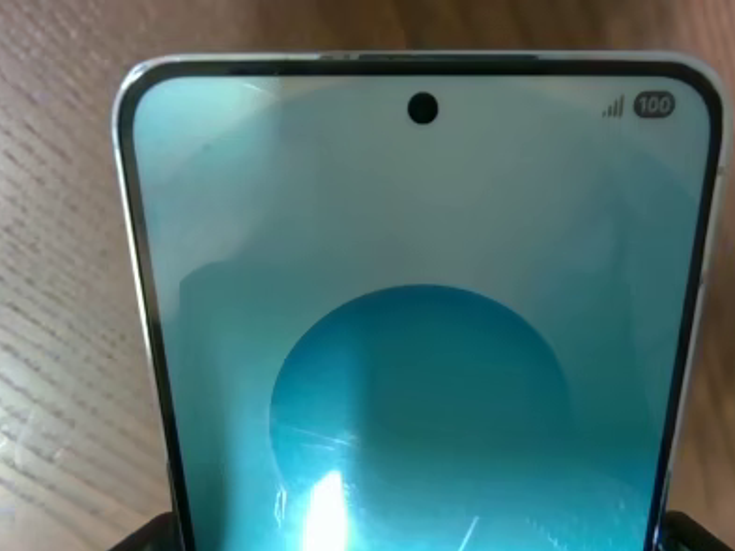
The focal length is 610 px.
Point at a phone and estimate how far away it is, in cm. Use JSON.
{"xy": [423, 215], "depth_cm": 7.2}
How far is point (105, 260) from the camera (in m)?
0.168
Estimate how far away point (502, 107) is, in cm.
6.8
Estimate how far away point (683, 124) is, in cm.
6.9
